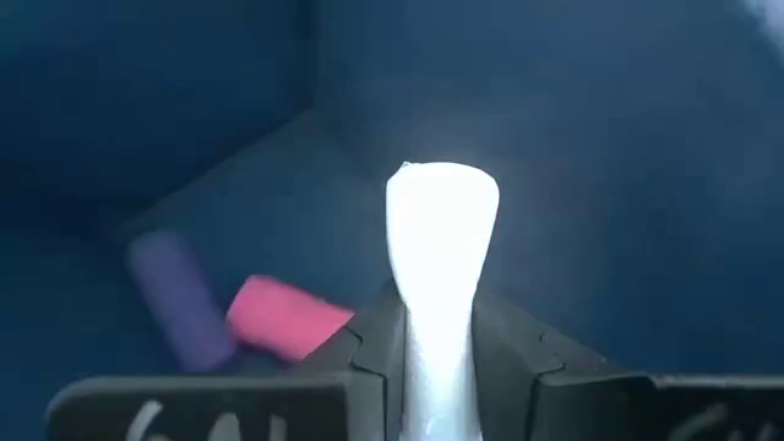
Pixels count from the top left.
To guard the white packet at (441, 233) against a sideways collision with the purple roll at (184, 300), on which side of the white packet at (441, 233) should a bumper go, left or right?
left

Does moving the purple roll at (184, 300) rightward, as the camera sees it, eat into the gap between it and the white packet at (441, 233)?
yes

